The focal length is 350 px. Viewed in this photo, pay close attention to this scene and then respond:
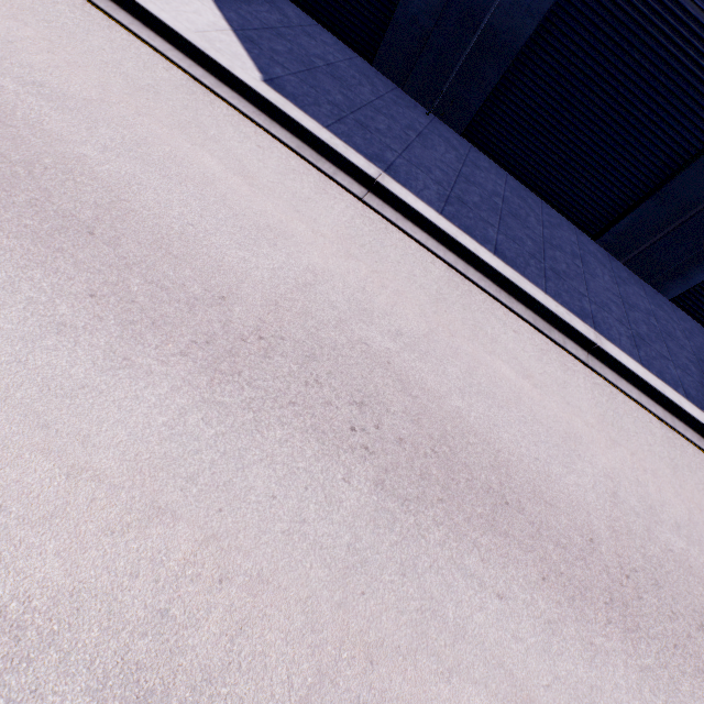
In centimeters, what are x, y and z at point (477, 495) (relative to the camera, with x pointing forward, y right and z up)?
(374, 134, -152)

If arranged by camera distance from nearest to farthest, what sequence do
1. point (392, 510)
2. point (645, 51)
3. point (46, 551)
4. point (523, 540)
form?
point (46, 551), point (392, 510), point (523, 540), point (645, 51)

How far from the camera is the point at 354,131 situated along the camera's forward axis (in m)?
6.58

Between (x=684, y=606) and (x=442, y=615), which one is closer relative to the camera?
(x=442, y=615)

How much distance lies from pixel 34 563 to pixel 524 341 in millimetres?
6239

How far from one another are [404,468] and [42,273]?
3606mm

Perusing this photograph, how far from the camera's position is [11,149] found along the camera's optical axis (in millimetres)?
3373

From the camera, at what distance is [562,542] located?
12.9 feet

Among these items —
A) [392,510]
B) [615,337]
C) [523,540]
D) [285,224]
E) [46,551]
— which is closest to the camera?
[46,551]

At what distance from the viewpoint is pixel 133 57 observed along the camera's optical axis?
5.07 metres

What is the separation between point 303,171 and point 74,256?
3.58m

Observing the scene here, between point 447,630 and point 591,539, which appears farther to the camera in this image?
point 591,539

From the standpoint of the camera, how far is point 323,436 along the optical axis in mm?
3281

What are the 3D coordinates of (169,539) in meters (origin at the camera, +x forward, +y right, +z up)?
(2.36, -1.22, -1.26)

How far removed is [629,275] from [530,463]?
8.76 metres

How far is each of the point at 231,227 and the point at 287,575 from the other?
11.9 feet

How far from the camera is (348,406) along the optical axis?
358 cm

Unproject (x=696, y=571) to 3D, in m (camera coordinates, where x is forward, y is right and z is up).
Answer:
(4.75, 4.66, -2.96)

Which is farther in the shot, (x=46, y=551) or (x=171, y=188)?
(x=171, y=188)

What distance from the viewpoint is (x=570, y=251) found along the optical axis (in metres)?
8.70

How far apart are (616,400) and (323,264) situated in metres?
5.71

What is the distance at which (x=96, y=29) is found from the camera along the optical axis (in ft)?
16.5

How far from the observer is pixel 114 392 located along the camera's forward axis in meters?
2.68
